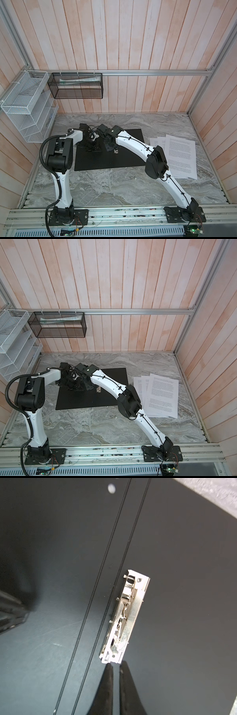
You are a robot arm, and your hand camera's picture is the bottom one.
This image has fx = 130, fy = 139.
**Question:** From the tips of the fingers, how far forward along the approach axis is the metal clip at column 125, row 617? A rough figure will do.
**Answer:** ~6 centimetres

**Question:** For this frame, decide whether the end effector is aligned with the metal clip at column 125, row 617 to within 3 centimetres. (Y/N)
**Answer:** Y

